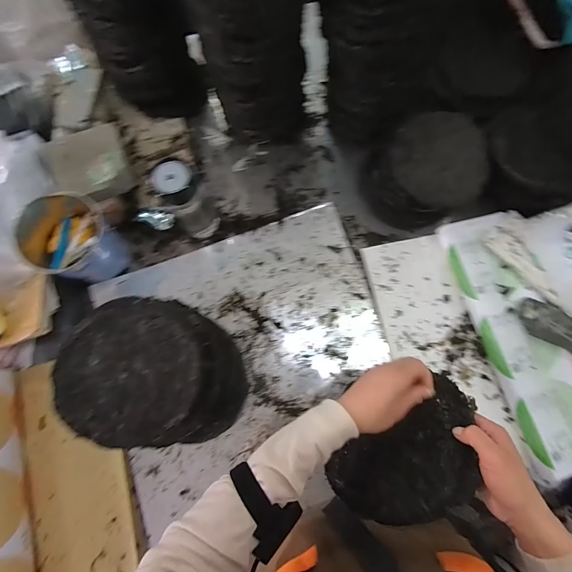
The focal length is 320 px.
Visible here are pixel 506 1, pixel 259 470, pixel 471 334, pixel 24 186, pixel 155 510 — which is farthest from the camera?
pixel 506 1

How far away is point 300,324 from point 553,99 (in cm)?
68.0

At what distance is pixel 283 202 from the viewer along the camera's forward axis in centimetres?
73.0

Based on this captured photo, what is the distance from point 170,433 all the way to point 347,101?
68.2 centimetres

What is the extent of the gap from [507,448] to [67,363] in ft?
1.825

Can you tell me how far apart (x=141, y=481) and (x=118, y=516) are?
65 millimetres

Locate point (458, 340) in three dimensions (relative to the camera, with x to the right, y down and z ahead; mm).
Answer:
(356, 115, 628)

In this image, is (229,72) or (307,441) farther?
(229,72)

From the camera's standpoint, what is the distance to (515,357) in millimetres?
576

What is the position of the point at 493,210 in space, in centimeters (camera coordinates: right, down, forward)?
(45.2, -15.9, 67.3)

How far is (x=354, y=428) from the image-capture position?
1.125ft

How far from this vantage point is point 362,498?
0.371 meters

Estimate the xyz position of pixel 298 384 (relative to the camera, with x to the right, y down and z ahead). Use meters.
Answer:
(0.027, 0.199, 0.618)

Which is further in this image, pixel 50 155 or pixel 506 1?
pixel 506 1

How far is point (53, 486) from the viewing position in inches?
22.49

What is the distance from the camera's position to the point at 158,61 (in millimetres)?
700

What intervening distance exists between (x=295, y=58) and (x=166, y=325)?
1.832ft

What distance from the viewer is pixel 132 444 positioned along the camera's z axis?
1.416 feet

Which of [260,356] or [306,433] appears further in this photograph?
[260,356]

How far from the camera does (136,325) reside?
45.1cm

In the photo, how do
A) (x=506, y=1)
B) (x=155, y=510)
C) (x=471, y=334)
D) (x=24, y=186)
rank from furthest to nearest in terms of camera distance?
(x=506, y=1) > (x=24, y=186) > (x=471, y=334) > (x=155, y=510)

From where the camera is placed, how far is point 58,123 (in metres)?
0.734

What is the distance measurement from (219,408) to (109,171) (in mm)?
527
